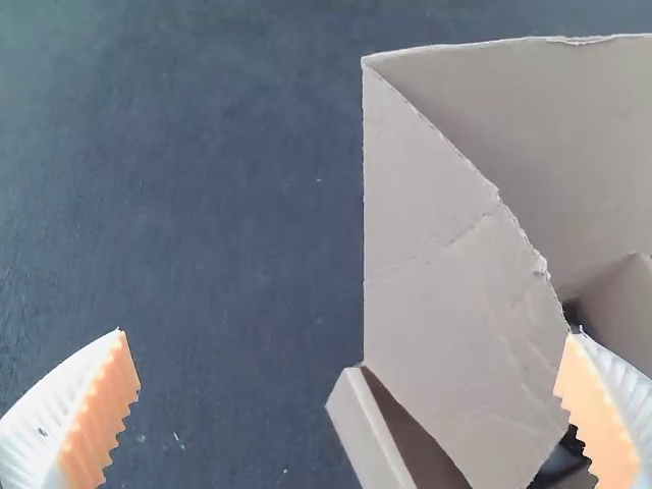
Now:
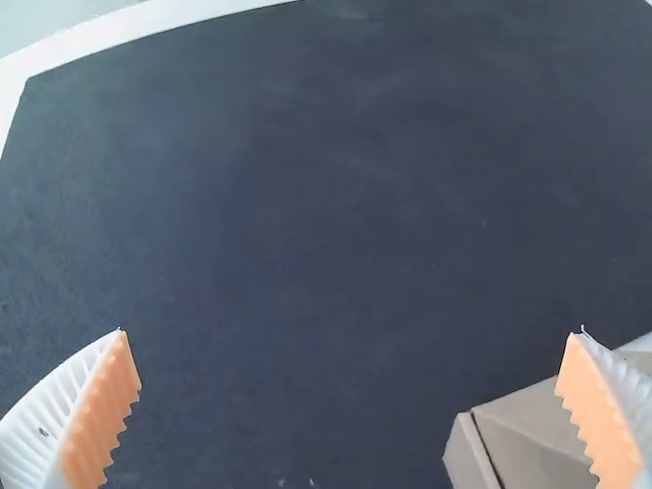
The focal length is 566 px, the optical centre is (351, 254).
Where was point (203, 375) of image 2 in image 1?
[49, 311]
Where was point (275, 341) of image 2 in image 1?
[127, 267]
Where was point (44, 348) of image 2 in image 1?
out of view
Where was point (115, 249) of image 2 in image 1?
out of view
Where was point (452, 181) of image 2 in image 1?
[339, 75]
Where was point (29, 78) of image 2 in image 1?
out of view
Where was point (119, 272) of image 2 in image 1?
out of view
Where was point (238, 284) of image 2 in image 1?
[88, 198]
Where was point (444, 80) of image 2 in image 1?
out of view
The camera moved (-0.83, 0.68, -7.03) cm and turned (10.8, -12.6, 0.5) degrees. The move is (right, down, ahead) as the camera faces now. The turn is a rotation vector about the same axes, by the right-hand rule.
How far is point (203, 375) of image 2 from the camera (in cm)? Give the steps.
Same point in image 1: (49, 311)
Lens distortion: too large to triangulate
Depth by eye ≈ 38.1 cm
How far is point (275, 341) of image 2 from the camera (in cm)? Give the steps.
Same point in image 1: (127, 267)
Lens distortion: too large to triangulate
Depth by eye ≈ 39.6 cm
